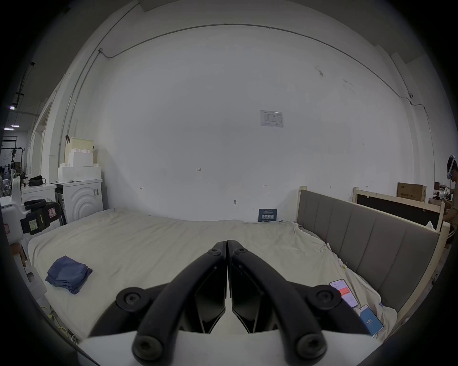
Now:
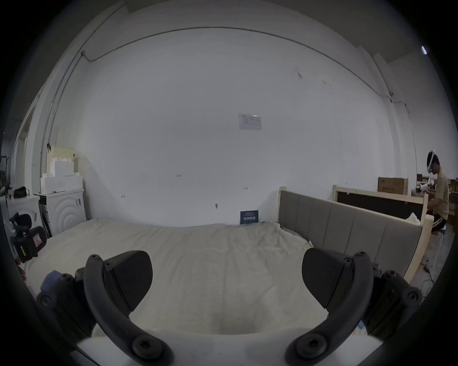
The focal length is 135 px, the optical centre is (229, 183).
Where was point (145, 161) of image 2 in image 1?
[165, 155]
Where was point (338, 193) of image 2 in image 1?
[358, 196]
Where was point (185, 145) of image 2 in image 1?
[206, 140]
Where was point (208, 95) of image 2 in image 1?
[229, 90]
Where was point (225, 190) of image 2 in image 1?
[245, 187]
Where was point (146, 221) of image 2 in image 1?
[163, 213]
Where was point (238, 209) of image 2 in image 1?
[257, 206]
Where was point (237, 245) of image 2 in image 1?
[254, 243]
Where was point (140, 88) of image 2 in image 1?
[161, 83]
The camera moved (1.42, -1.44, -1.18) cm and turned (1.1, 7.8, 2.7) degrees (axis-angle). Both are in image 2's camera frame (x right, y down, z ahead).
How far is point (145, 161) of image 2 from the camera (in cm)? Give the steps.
Same point in image 1: (165, 155)
Lens distortion: too large to triangulate
Depth by eye ≈ 113.2 cm
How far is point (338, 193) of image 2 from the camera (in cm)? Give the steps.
Same point in image 1: (358, 196)
Lens distortion: too large to triangulate
Depth by eye ≈ 132.9 cm
